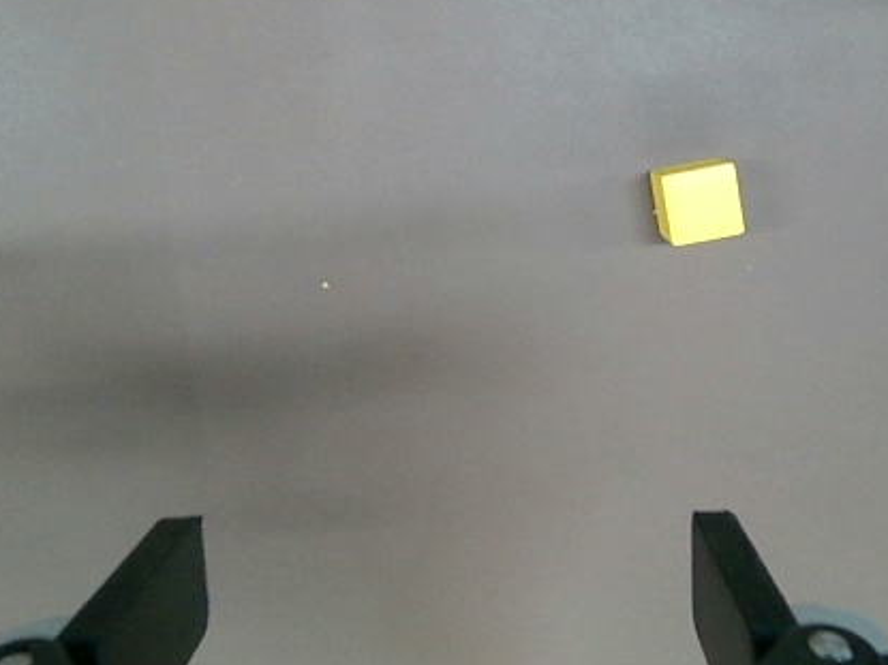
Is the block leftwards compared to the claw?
Nope
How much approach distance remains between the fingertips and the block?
Something like 15.2 inches.
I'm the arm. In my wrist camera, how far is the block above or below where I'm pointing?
Approximately 1.3 inches up.
